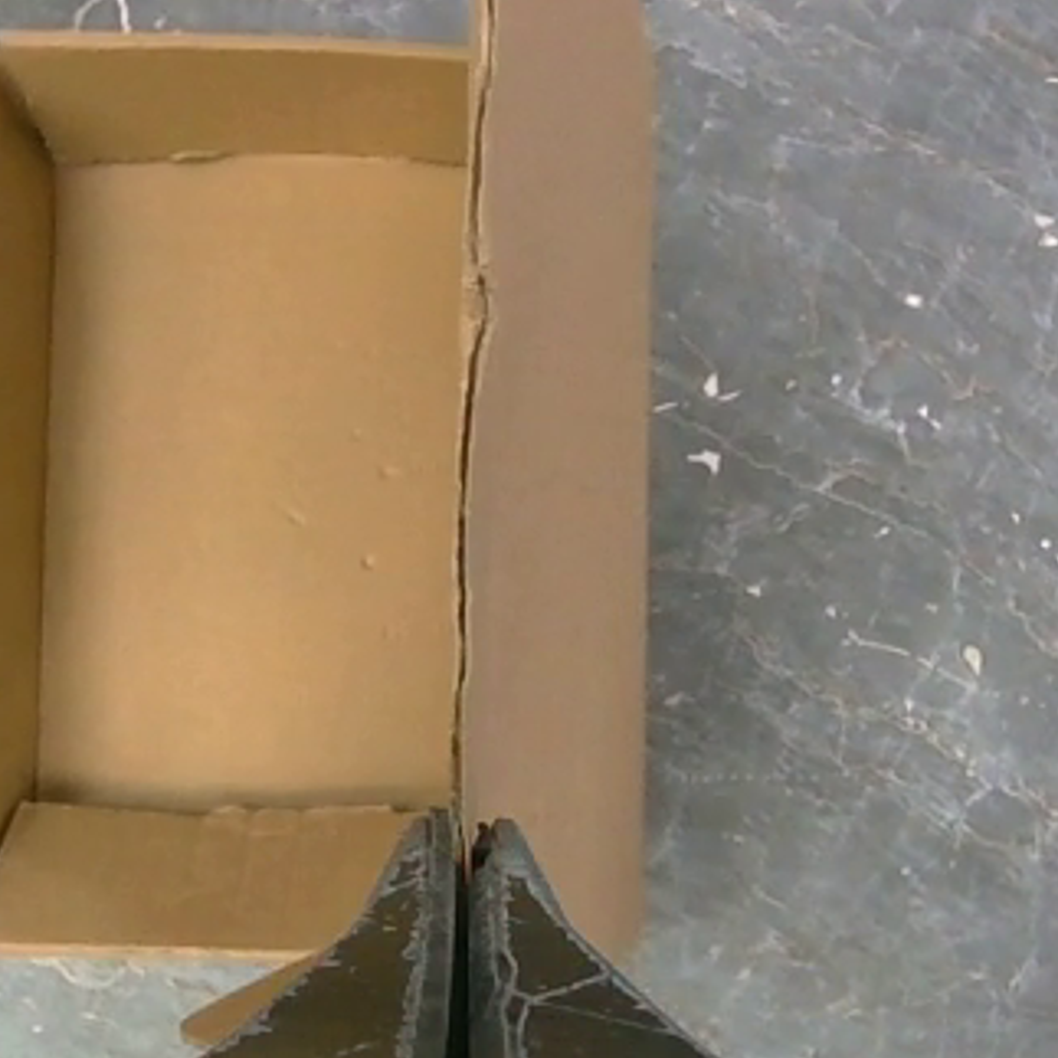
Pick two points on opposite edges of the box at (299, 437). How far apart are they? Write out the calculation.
Real size ≈ 26.0 cm
Opposite edges: (292, 955), (305, 41)
Apparent size = √((305 - 292)² + (955 - 41)²) = 914 px
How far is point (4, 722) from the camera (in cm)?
38.2
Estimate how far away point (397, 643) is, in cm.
40.7
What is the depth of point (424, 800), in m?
0.41
